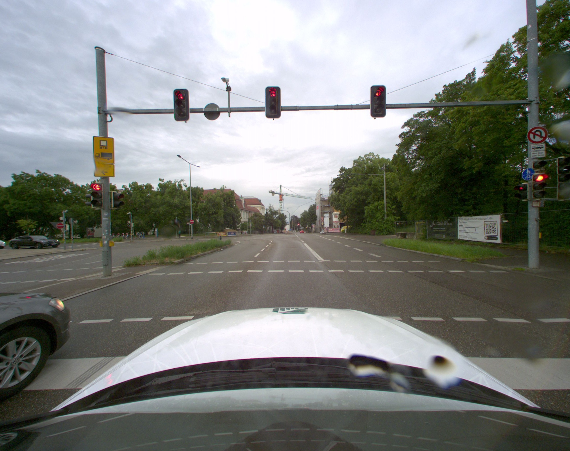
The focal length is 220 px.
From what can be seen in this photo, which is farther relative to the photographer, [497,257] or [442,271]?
[497,257]

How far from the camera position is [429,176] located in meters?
18.2

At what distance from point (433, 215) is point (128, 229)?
2313 inches

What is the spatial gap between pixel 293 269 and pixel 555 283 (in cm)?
720

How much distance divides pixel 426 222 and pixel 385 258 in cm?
1408

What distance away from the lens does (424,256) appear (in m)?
11.3

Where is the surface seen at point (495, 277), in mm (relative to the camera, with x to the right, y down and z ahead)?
(6325, 1537, 6451)

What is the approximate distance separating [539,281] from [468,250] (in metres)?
5.01

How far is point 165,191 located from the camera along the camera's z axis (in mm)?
49816

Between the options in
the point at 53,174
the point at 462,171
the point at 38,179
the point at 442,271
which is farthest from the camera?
the point at 53,174

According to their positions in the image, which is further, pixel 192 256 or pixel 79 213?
pixel 79 213

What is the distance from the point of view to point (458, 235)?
16.7m

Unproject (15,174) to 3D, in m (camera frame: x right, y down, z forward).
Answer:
(-50.78, -9.51, 41.41)

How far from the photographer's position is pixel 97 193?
55728 mm

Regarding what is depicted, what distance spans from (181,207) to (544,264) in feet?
176

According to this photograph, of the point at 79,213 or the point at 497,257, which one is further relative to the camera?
the point at 79,213

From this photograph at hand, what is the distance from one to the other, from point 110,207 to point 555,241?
208 feet

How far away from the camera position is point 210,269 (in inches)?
325

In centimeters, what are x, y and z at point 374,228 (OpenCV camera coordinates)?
(1390, 44, 3364)

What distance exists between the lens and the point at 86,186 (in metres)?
56.9

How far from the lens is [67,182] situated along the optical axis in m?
46.1

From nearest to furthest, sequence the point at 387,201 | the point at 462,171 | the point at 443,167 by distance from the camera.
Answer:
1. the point at 462,171
2. the point at 443,167
3. the point at 387,201

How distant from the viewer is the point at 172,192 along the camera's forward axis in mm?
52304
